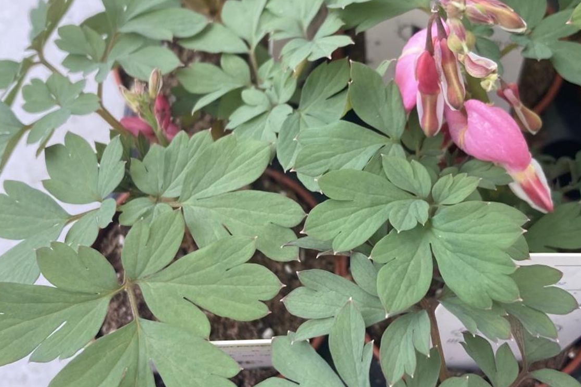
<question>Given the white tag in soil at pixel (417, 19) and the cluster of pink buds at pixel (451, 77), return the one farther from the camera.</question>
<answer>white tag in soil</answer>
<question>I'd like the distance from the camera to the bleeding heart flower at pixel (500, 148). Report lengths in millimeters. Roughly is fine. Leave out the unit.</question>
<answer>314</answer>
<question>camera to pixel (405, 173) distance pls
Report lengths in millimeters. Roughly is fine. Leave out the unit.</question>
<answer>308</answer>
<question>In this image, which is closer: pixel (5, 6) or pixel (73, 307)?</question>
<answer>pixel (73, 307)</answer>
